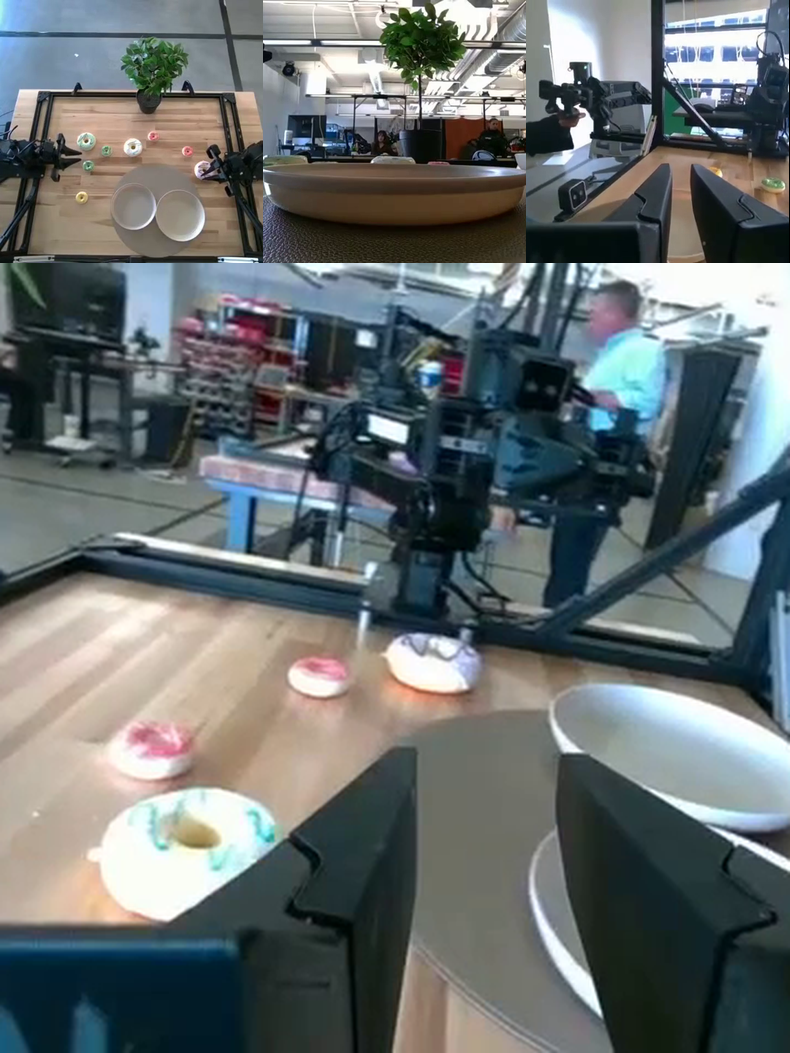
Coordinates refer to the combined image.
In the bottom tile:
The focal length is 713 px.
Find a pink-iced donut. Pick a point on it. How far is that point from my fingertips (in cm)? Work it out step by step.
Where the fingertips would meet: at (503, 790), depth: about 11.0 cm
Pink-iced donut: at (319, 678), depth: about 59.2 cm
Ahead = object depth - fingertip depth = 59.2 - 11.0 = 48.2 cm
Right of the fingertips: about -10.8 cm
Down from the fingertips: about -0.8 cm
Total distance = sqrt(ahead^2 + right^2 + down^2) = sqrt(48.2^2 + (-10.8)^2 + (-0.8)^2) = 49.4 cm
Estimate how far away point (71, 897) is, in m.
0.338
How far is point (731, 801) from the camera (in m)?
0.509
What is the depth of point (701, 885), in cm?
6.7
